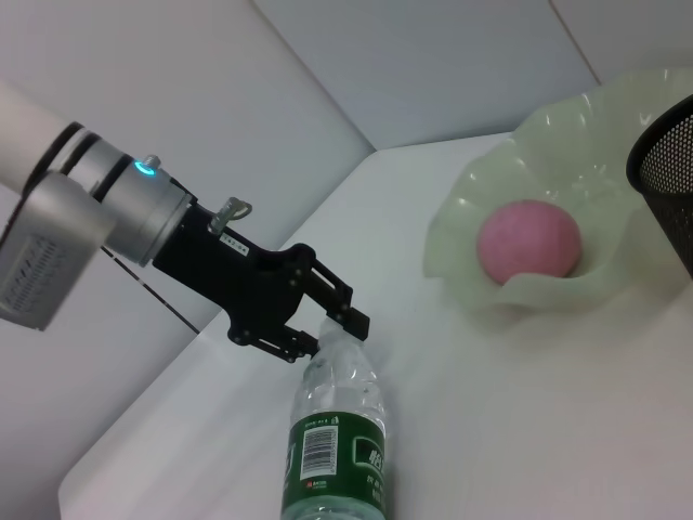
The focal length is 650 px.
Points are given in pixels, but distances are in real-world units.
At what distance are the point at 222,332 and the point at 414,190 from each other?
28.7 centimetres

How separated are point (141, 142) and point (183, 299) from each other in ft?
0.68

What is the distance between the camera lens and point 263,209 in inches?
34.97

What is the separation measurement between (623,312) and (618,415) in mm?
73

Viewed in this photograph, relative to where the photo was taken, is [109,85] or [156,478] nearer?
[156,478]

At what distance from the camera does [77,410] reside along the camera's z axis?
81.3cm

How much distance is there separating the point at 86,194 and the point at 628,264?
11.83 inches

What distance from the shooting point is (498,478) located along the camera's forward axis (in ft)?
1.17

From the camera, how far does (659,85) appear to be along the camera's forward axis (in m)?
0.45

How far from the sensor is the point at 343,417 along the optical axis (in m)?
0.40

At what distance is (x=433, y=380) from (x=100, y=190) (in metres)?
0.25

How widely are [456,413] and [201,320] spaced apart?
21.20 inches

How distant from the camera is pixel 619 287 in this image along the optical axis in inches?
15.63

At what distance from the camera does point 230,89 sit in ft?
2.76

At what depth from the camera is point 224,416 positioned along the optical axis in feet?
2.06

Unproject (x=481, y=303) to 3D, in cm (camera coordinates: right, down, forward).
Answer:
(7.9, 2.6, 40.2)

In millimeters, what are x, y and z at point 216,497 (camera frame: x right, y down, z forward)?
(-111, 190, 533)

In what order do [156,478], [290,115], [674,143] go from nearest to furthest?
[674,143]
[156,478]
[290,115]

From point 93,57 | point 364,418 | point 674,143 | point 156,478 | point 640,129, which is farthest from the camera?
point 93,57

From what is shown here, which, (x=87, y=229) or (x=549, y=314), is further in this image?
(x=549, y=314)

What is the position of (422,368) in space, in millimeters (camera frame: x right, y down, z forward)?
(50, 77, 473)

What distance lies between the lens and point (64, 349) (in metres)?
0.80

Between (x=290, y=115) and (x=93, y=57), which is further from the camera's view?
(x=290, y=115)
